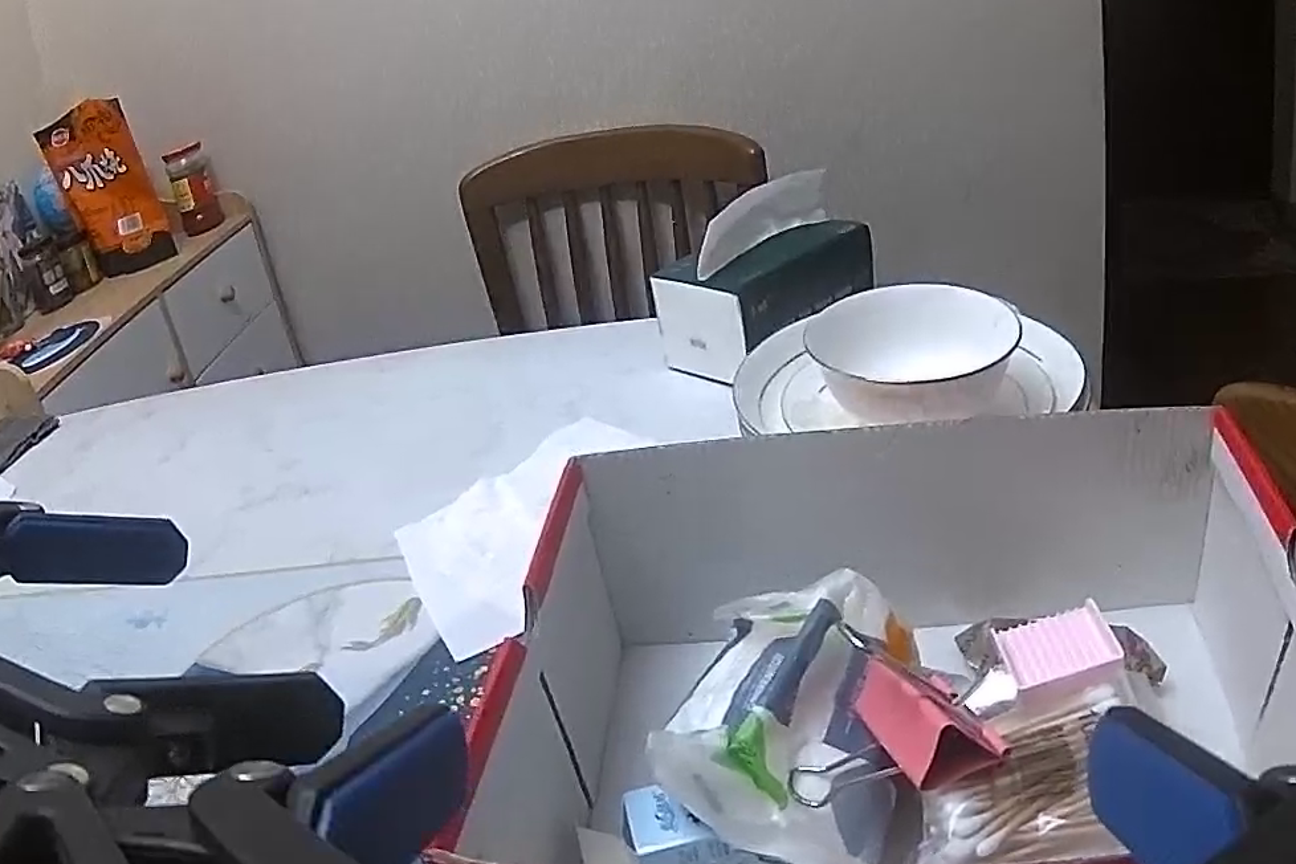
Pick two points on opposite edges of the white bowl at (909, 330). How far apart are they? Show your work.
Actual size ~ 11.0 cm
Edges: (809, 353), (1014, 353)
Size in the image = 1014 - 809 = 205 px
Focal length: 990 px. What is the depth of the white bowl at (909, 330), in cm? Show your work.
Depth = focal length * actual size / size in the image = 990 * 11.0 / 205 = 53.1 cm
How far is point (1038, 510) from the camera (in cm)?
41.8
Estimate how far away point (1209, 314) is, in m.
2.35
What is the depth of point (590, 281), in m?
1.44
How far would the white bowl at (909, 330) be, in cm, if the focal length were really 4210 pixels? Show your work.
Depth = focal length * actual size / size in the image = 4210 * 11.0 / 205 = 225.9 cm
